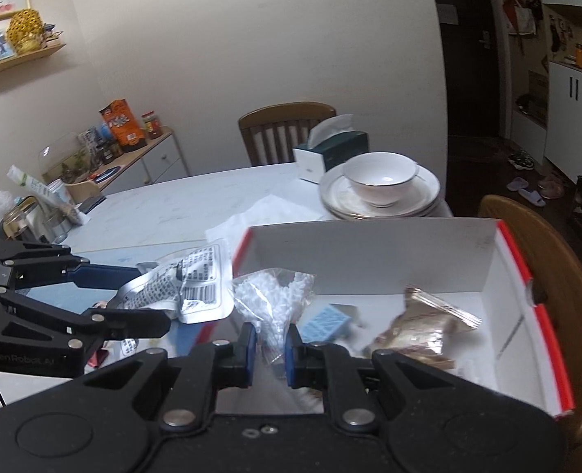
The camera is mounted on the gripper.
Farther one, the box seen at (359, 258) or the spot at (445, 382)? Answer in a sentence.
Comparing how far the box seen at (359, 258) and the spot at (445, 382) are from the camera, the farther is the box seen at (359, 258).
Could you estimate how far the bag seen at (273, 299) is from the camera? Answer in a sentence.
The photo places the bag seen at (273, 299) at a depth of 14.0 centimetres.
Could you estimate how far the spot at (153, 187) is from the camera? Answer in a sentence.
The spot at (153, 187) has a depth from the camera of 83.8 centimetres.
From this vantage point, how far off is the spot at (16, 158)? Answer in a sentence.
From where the picture was taken, the spot at (16, 158) is about 78.9 centimetres away.
Where along the depth axis is the spot at (124, 283), counting from the camera? Answer in a sentence.
The z-distance from the camera to the spot at (124, 283) is 19.8 centimetres.
How far away does the spot at (81, 198) sit from the point where this was shot? Answer in a sentence.
The spot at (81, 198) has a depth from the camera of 91.3 centimetres.
Which is nearer in depth, the spot at (310, 198) or the spot at (217, 123)? Answer in a sentence.
In the depth comparison of the spot at (310, 198) and the spot at (217, 123), the closer one is the spot at (310, 198).
